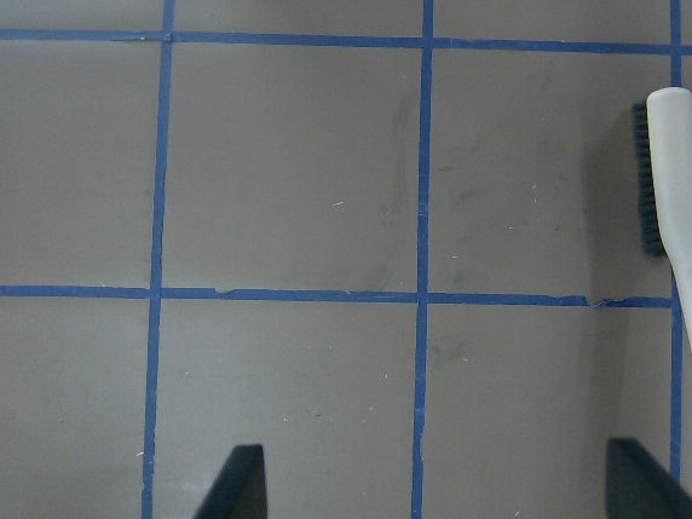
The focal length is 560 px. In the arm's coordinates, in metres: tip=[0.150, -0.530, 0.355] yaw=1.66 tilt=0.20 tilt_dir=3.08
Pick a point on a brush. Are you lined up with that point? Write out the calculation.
Brush: pixel (665, 124)
Where the gripper would land: (395, 352)
Offset right in the image ≈ 0.229 m
Offset up in the image ≈ 0.189 m
Image right, in the arm's axes = (cos(yaw), sin(yaw)) = (cos(1.66), sin(1.66)) = (-0.089, 0.996)
Image up, in the arm's axes = (-sin(yaw), cos(yaw)) = (-0.996, -0.089)
Move = offset right * image right + offset up * image up = 0.229 * (-0.089, 0.996) + 0.189 * (-0.996, -0.089) = (-0.209, 0.211) m
New position = tip + move = (0.150, -0.530) + (-0.209, 0.211) = (-0.059, -0.319) m
Distance to move = sqrt((-0.209)^2 + 0.211^2) = 0.297 m
Lined up (within 0.02 m)? 0.297 >= 0.02, so no
